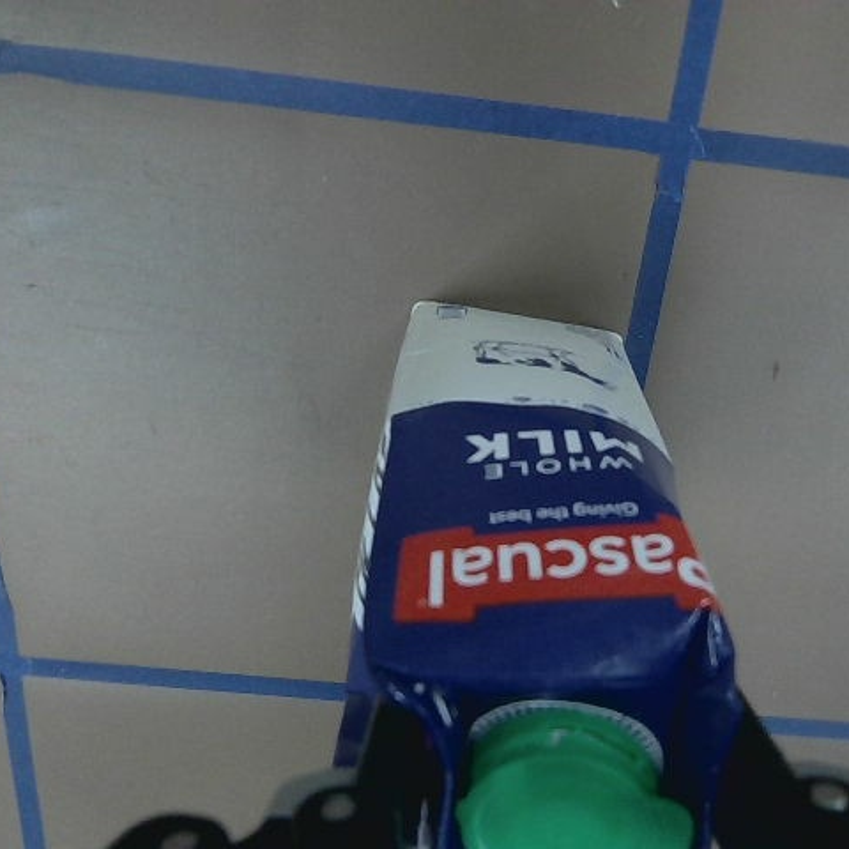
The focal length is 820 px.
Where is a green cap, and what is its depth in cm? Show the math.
Position in the image: (563, 787)
Edge pixels: (469, 776), (660, 776)
Apparent span = 660 − 469 = 191 px
Real span ≈ 3.0 cm
Depth = focal length × real span / apparent span = 820 × 3.0 / 191 = 12.9 cm
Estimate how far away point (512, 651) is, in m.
0.124
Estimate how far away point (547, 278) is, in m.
0.283
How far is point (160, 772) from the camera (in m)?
0.372
